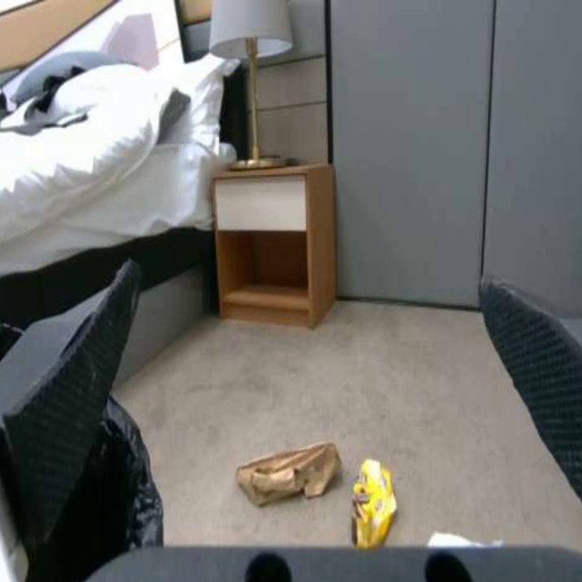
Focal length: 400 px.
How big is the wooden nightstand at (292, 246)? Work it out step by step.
True size: about 45.1 cm
Edges: (217, 249), (334, 245)
Size in pixels = sqrt((334 - 217)^2 + (249 - 245)^2) = 117 px
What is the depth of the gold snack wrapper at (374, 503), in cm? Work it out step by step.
True size: about 7.4 cm
Edges: (352, 503), (396, 503)
Size in pixels = 396 - 352 = 44 px
Depth = focal length * true size / size in pixels = 400 * 7.4 / 44 = 67.3 cm
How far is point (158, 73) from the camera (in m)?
1.686
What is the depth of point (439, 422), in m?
0.910
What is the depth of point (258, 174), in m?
1.372
